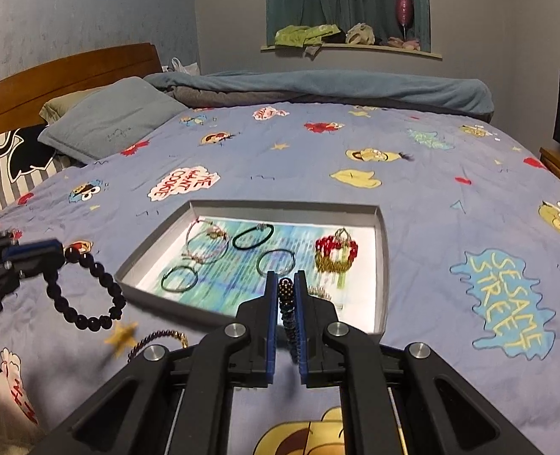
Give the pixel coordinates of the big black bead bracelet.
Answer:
(84, 291)

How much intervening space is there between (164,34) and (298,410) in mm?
2393

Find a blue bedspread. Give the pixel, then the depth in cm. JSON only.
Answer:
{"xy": [435, 202], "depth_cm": 37.7}

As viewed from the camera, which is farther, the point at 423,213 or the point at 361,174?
the point at 361,174

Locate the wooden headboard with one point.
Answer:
[54,71]

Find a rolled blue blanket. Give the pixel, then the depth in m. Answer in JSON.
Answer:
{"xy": [329, 88], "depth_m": 1.064}

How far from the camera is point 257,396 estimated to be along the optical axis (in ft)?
0.59

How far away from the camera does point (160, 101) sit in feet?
3.69

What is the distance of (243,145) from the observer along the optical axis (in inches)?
27.30

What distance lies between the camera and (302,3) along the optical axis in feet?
6.49

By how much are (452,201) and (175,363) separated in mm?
454

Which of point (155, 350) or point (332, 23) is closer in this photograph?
point (155, 350)

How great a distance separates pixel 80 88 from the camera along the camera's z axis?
954 mm

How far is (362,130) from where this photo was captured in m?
0.72

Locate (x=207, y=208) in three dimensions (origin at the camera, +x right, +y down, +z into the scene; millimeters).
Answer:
(-115, -30, 402)

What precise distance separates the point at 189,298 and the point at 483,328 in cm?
32.1

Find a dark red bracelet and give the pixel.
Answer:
(156, 339)

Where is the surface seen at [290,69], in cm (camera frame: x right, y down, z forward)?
(8.8, -141.8, 203.3)

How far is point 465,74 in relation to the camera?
1.56 m

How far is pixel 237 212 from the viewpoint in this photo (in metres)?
0.39

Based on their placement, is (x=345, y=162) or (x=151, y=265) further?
(x=345, y=162)

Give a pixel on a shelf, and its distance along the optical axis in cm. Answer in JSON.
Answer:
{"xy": [350, 47], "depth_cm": 178.2}

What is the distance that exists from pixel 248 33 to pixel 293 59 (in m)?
0.51
